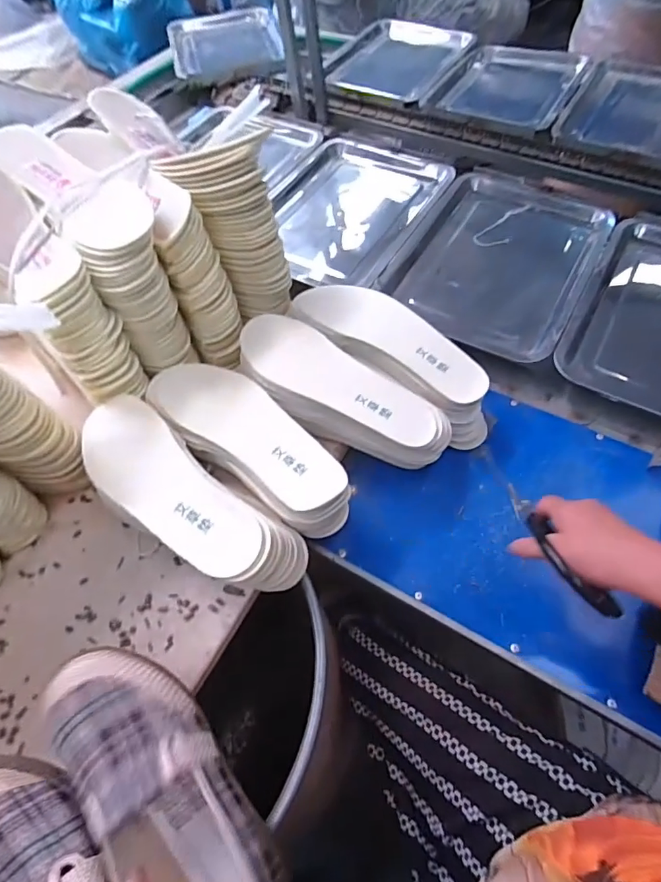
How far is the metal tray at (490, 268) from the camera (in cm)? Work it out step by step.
Opposite edges: (539, 189), (462, 345)
Actual size ≈ 26.2 cm
Size in pixels = √((539 − 462)² + (345 − 189)²) = 174 px
Focal length ≈ 490 px
Distance = focal length × actual size ÷ size in pixels = 490 × 26.2 ÷ 174 = 73.8 cm
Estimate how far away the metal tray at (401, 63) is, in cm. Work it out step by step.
Opposite edges: (327, 84), (475, 37)
Actual size ≈ 34.7 cm
Size in pixels = √((475 − 327)² + (84 − 37)²) = 155 px
Distance = focal length × actual size ÷ size in pixels = 490 × 34.7 ÷ 155 = 109.7 cm
